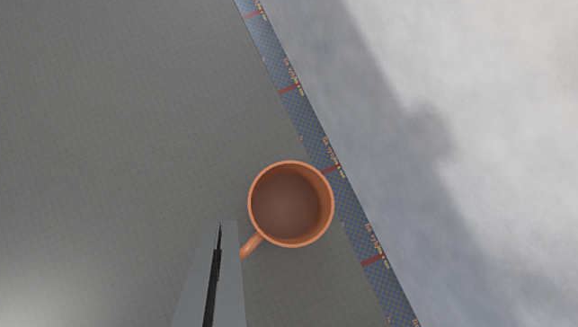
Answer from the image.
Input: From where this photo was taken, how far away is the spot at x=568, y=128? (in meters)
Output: 0.383 m
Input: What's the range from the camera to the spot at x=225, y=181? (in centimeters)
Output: 41.6 cm
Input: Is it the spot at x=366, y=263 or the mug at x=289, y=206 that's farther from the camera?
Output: the spot at x=366, y=263
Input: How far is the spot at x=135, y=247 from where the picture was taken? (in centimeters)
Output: 39.3 cm
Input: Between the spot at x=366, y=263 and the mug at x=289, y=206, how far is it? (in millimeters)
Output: 833 mm
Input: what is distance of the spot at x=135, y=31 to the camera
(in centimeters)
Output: 44.0 cm
